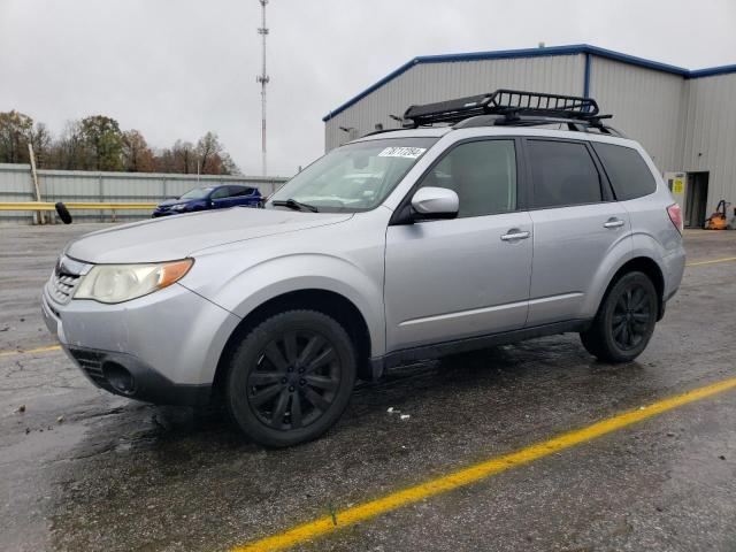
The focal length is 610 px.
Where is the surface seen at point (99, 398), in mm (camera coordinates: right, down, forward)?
(-1861, 849, 4242)

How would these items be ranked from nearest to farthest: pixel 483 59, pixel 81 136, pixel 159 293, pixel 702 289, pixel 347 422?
pixel 159 293, pixel 347 422, pixel 702 289, pixel 483 59, pixel 81 136

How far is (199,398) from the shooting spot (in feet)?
10.0

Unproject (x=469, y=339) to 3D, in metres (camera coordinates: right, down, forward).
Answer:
(0.67, 0.42, 4.01)

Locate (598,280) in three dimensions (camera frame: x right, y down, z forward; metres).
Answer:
(1.72, 0.03, 4.57)

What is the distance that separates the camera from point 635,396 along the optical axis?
425 cm

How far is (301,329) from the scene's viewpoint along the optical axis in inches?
129

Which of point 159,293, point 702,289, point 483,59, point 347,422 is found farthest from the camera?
point 483,59

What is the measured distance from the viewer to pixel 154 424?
377 centimetres

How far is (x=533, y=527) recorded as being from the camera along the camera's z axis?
2619mm

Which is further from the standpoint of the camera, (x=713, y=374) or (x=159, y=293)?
(x=713, y=374)

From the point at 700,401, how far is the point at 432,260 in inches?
83.4

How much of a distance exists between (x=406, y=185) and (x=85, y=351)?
2.00 m

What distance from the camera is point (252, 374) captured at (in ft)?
10.4

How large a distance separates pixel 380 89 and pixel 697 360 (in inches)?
990

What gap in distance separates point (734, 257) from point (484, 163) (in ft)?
38.8

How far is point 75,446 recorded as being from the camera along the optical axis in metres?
3.45

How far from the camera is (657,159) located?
24375 mm

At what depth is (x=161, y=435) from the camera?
3.61 m

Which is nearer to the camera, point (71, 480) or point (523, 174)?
point (71, 480)

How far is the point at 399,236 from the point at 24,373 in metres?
3.29

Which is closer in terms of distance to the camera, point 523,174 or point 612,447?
point 612,447

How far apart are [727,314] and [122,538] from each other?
688cm
